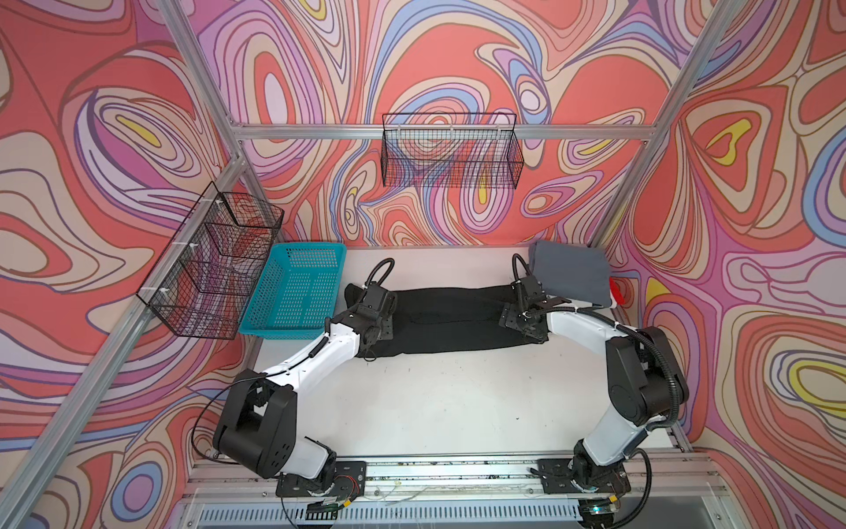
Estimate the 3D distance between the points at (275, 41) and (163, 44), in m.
0.239
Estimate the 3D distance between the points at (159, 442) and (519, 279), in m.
0.859
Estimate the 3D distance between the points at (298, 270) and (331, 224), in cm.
20.7
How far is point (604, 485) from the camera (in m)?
0.685
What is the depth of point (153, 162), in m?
0.674
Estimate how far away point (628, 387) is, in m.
0.487
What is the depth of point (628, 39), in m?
0.790
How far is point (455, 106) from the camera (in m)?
0.913
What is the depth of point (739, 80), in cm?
70.3
